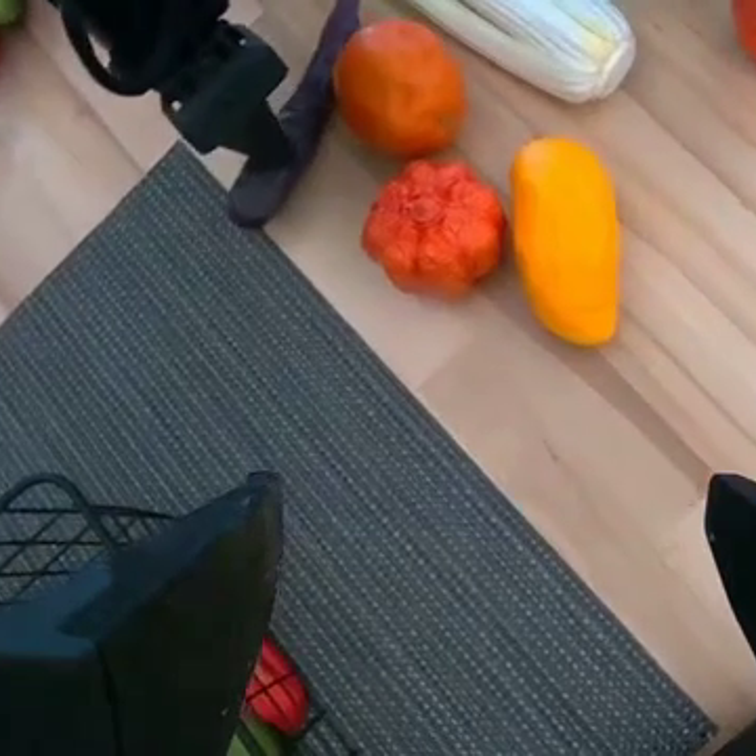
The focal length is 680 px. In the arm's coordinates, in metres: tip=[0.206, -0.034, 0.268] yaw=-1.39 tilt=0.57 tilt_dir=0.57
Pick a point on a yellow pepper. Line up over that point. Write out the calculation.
Yellow pepper: pixel (565, 236)
Going straight down, the gripper lands at: (579, 494)
Offset right in the image ≈ -0.001 m
Offset up in the image ≈ 0.132 m
Image right, in the arm's axes = (cos(yaw), sin(yaw)) = (cos(-1.39), sin(-1.39)) = (0.180, -0.984)
Image up, in the arm's axes = (-sin(yaw), cos(yaw)) = (0.984, 0.180)
Move = offset right × image right + offset up × image up = -0.001 × (0.180, -0.984) + 0.132 × (0.984, 0.180) = (0.130, 0.025) m
Target = tip + move = (0.206, -0.034) + (0.130, 0.025) = (0.336, -0.009) m
Length of the move = √(0.130² + 0.025²) = 0.132 m
Lined up already (within 0.02 m)? 0.132 ≥ 0.02, so no
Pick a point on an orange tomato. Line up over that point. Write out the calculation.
Orange tomato: pixel (400, 89)
Going straight down, the gripper lands at: (579, 494)
Offset right in the image ≈ -0.086 m
Offset up in the image ≈ 0.216 m
Image right, in the arm's axes = (cos(yaw), sin(yaw)) = (cos(-1.39), sin(-1.39)) = (0.180, -0.984)
Image up, in the arm's axes = (-sin(yaw), cos(yaw)) = (0.984, 0.180)
Move = offset right × image right + offset up × image up = -0.086 × (0.180, -0.984) + 0.216 × (0.984, 0.180) = (0.197, 0.124) m
Target = tip + move = (0.206, -0.034) + (0.197, 0.124) = (0.403, 0.090) m
Length of the move = √(0.197² + 0.124²) = 0.233 m
Lined up already (within 0.02 m)? 0.233 ≥ 0.02, so no
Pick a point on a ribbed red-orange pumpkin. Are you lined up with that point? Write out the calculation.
Ribbed red-orange pumpkin: pixel (437, 225)
Going straight down, the gripper lands at: (579, 494)
Offset right in the image ≈ -0.067 m
Offset up in the image ≈ 0.140 m
Image right, in the arm's axes = (cos(yaw), sin(yaw)) = (cos(-1.39), sin(-1.39)) = (0.180, -0.984)
Image up, in the arm's axes = (-sin(yaw), cos(yaw)) = (0.984, 0.180)
Move = offset right × image right + offset up × image up = -0.067 × (0.180, -0.984) + 0.140 × (0.984, 0.180) = (0.126, 0.091) m
Target = tip + move = (0.206, -0.034) + (0.126, 0.091) = (0.332, 0.057) m
Length of the move = √(0.126² + 0.091²) = 0.155 m
Lined up (within 0.02 m)? 0.155 ≥ 0.02, so no
